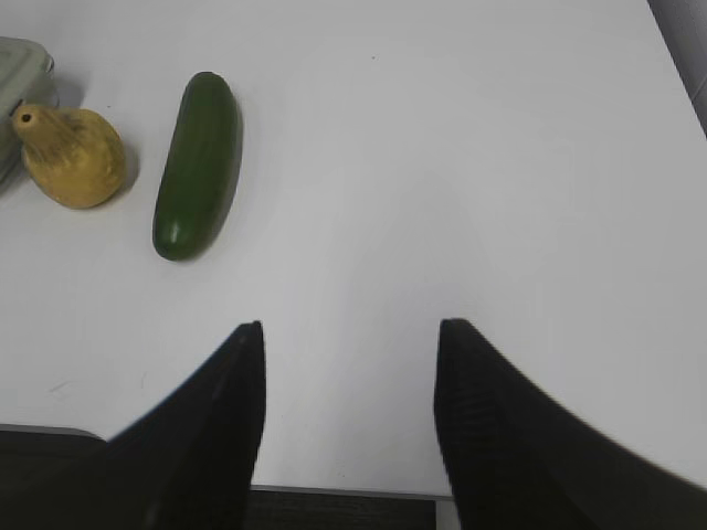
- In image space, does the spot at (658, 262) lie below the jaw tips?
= no
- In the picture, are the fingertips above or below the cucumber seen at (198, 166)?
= below
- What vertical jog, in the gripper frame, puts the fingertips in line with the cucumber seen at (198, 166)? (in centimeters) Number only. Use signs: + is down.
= 4
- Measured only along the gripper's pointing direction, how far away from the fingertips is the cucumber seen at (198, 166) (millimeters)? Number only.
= 290
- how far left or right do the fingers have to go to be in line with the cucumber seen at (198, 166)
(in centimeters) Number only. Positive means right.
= -11
